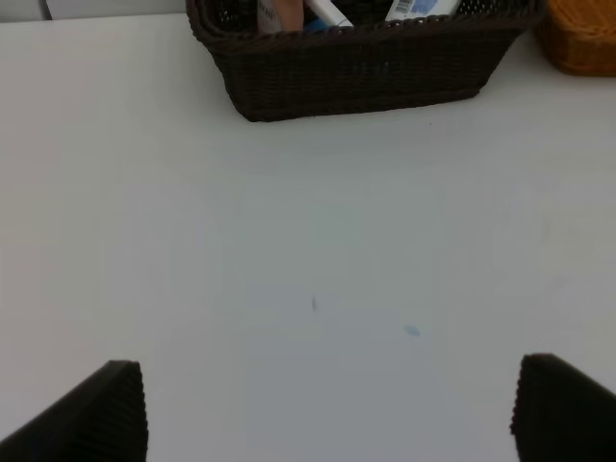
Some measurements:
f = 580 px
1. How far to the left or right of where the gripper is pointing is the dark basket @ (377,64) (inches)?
It's 2.0 inches right.
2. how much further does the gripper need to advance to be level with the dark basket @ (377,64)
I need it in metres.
0.375 metres.
